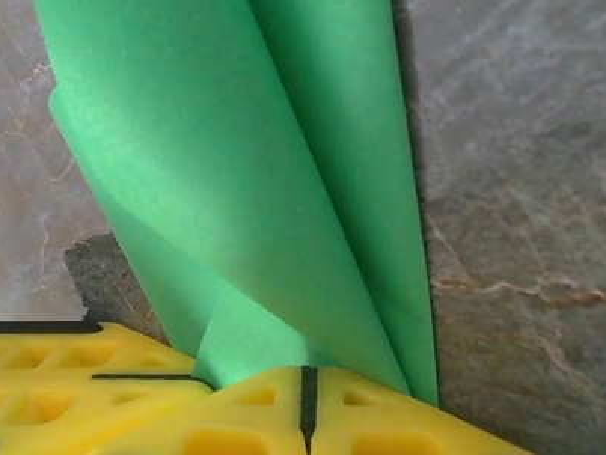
viewer distance to the spot at pixel [12, 122]: 0.13 m
d(the paper plane seen at [234, 89], the spot at pixel [12, 122]): 0.09 m
the spot at pixel [305, 187] z-depth: 0.07 m
